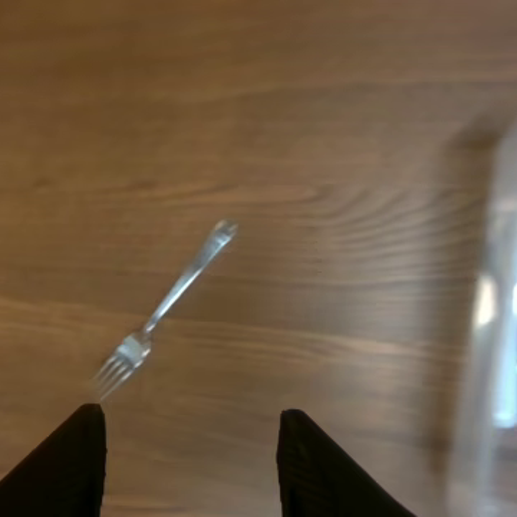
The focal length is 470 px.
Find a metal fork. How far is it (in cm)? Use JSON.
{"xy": [129, 354], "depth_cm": 42.4}
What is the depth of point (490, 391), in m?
0.35
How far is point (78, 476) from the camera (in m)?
0.07
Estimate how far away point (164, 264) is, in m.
0.42
